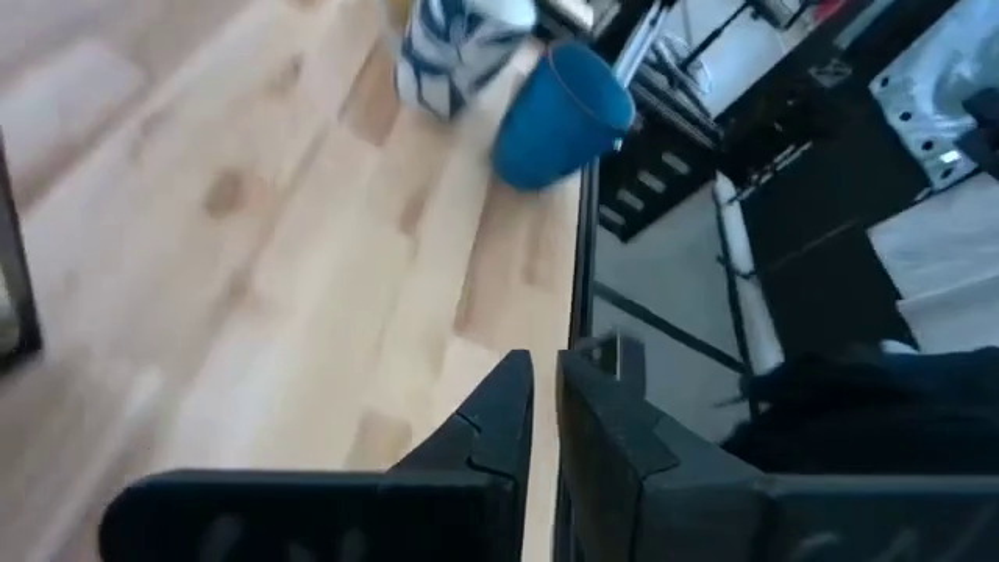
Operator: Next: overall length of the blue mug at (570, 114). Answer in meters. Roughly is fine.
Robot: My estimate is 0.13 m.
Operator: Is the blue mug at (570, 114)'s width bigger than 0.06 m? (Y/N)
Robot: Y
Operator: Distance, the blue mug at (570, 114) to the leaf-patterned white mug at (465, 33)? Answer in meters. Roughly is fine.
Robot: 0.09 m
